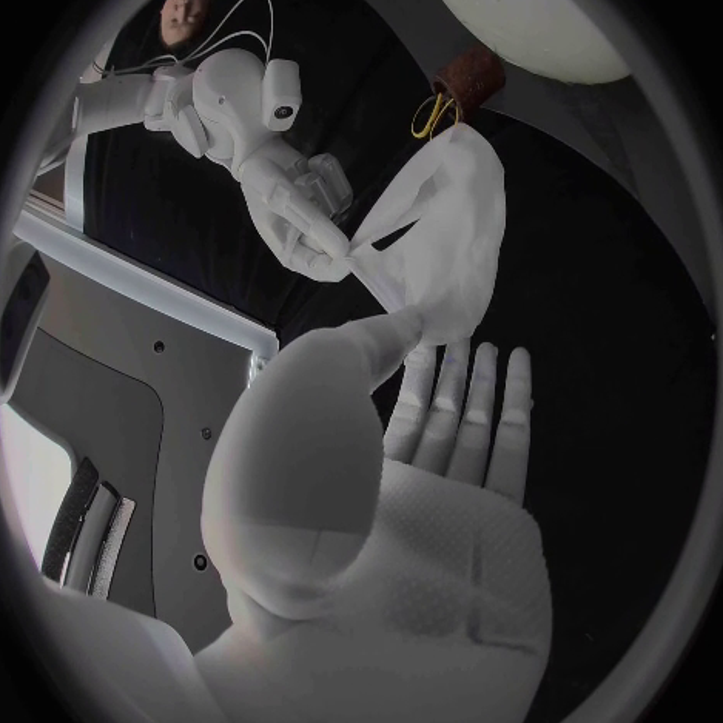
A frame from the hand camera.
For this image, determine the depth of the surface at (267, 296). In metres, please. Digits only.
1.50
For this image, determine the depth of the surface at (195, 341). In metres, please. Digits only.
1.21
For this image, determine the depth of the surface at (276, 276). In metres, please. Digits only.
1.36
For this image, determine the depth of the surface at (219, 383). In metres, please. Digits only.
1.26
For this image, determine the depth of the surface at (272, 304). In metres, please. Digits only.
1.57
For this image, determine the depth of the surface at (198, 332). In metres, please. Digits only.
1.24
